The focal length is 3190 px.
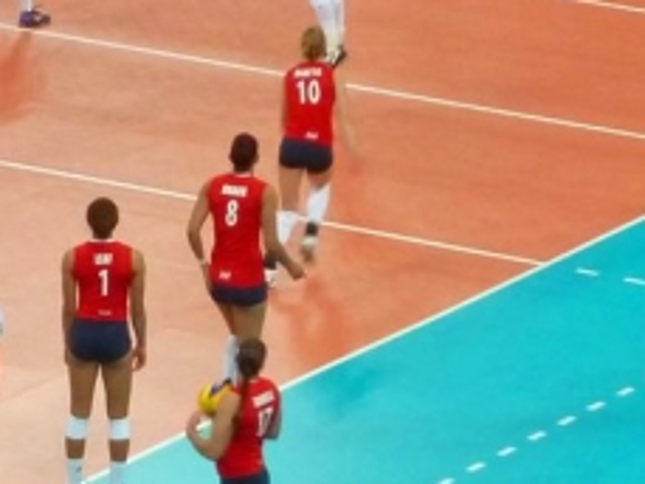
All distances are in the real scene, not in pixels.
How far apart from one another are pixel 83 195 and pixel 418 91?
155 inches

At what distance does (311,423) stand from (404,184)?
466 cm

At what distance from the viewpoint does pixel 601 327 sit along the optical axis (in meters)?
23.4

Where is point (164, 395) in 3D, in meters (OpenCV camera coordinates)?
(-1.09, 1.06, 22.01)

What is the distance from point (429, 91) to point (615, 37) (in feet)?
7.79

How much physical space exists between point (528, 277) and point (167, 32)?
20.8 ft

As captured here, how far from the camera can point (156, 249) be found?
24393 mm

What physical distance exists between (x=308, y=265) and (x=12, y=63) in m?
5.15

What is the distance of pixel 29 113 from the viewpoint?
89.0 feet

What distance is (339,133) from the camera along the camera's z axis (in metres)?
27.0

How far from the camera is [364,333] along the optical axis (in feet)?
76.1

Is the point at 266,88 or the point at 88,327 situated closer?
the point at 88,327

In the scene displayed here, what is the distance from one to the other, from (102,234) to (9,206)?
5.52m

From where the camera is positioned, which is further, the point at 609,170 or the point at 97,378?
the point at 609,170

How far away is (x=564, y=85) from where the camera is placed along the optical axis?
28.2 metres

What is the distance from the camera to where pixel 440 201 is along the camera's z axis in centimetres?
2564

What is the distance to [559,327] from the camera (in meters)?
23.4

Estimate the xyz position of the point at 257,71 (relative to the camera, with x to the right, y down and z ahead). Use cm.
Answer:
(-58, -152, 2838)

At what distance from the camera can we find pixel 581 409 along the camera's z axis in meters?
22.0

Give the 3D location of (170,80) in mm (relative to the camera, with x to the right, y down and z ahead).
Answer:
(-1341, -1430, 28113)
